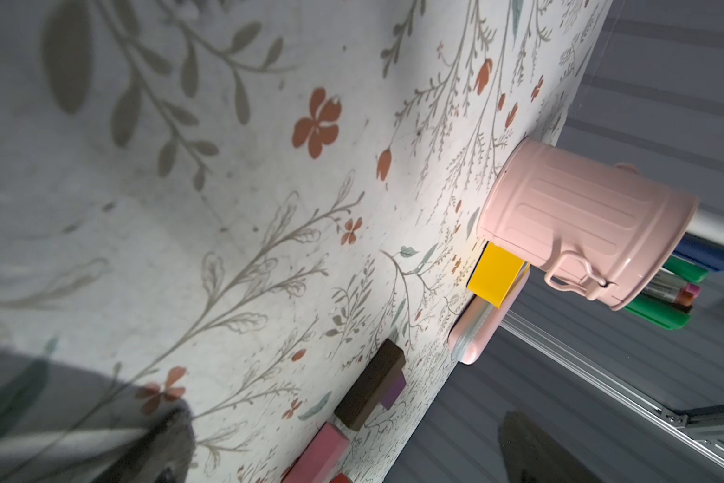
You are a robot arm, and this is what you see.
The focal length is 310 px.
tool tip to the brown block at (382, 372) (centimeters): 12.5
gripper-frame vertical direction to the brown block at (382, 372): down
